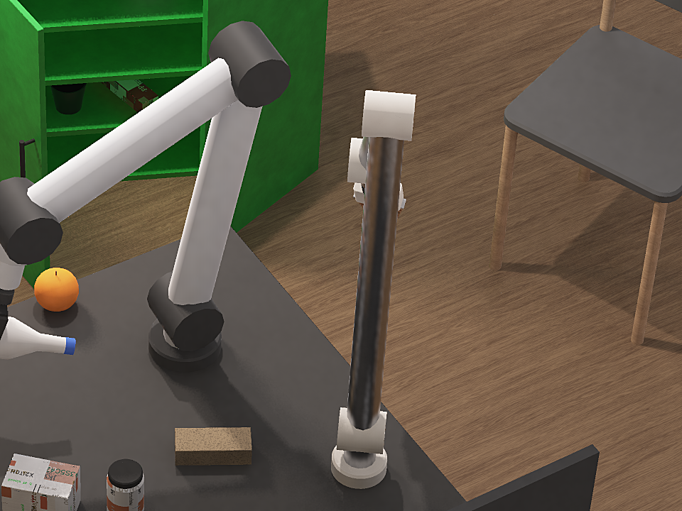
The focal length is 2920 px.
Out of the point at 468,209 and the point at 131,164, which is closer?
the point at 131,164

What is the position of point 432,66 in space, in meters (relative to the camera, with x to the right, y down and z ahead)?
(0.225, -0.463, 7.152)

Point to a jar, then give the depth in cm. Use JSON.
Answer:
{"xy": [125, 486], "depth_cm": 507.0}

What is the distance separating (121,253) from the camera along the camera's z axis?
6626mm

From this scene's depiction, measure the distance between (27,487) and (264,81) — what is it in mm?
818

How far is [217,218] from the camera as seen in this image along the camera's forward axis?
5.211 m

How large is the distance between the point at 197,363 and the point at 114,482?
1.324 feet

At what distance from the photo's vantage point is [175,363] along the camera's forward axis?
5397 mm

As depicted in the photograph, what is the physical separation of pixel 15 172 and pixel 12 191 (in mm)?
1372

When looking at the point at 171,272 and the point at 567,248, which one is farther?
the point at 567,248

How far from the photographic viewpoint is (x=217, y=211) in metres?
5.200

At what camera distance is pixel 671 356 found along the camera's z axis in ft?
21.257

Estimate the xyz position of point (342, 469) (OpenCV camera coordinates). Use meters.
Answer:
(0.003, 0.382, 5.216)

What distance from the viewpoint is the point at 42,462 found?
5.117m

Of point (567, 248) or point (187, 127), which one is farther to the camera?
point (567, 248)

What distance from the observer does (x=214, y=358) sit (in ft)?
17.815

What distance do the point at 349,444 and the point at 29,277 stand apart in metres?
1.560

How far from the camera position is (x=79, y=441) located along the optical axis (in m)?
5.278
